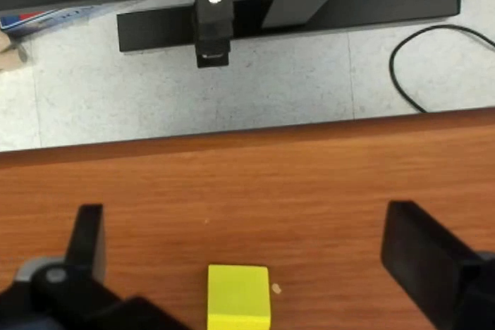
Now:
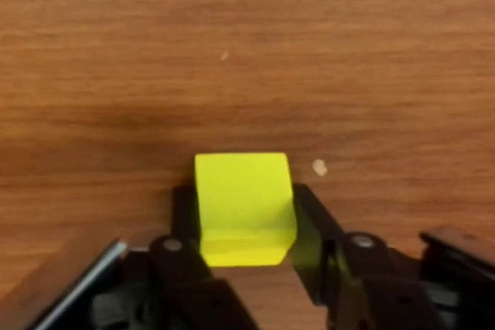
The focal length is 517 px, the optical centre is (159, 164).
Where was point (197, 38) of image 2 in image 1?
[189, 211]
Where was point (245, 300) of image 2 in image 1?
out of view
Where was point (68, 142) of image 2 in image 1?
[115, 275]
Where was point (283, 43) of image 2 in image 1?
[243, 212]
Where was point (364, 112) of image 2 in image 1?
[301, 252]
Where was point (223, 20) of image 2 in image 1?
[204, 200]
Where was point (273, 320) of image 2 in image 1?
out of view
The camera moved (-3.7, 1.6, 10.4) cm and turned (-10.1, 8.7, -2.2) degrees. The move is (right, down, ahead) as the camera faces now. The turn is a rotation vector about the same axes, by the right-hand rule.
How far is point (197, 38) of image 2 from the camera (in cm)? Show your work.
Same point in image 1: (189, 211)
Lens distortion: small
Without the rotation = (189, 211) rotated by (10.1, -8.7, 2.2) degrees = (110, 119)
Disparity in x = 110 - 197 = -87 px
Pixels from centre = 110 - 159 = -49 px
Depth = (focal length * move right - pixels from centre * move ahead) / disparity = (517 * (-3.7) - (-49) * 10.4) / (-87) = (-1912.9 - (-509.6)) / (-87) = -1403.3 / (-87) = 16.1 cm
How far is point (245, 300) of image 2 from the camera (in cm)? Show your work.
Same point in image 1: out of view, so can't triangulate
Depth ~ 18.3 cm
